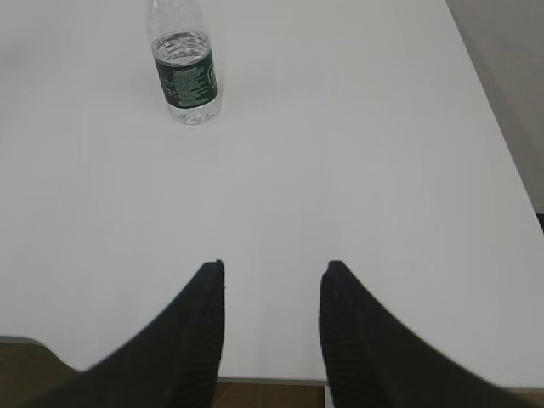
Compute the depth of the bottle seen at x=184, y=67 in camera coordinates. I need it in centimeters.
roughly 41.2 cm
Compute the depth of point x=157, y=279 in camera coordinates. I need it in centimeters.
roughly 35.6 cm
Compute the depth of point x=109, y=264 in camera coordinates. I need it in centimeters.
roughly 36.4 cm
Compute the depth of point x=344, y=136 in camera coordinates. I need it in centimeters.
roughly 45.9 cm
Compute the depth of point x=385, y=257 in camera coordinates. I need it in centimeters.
roughly 36.7 cm
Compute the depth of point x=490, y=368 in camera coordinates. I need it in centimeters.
roughly 31.0 cm
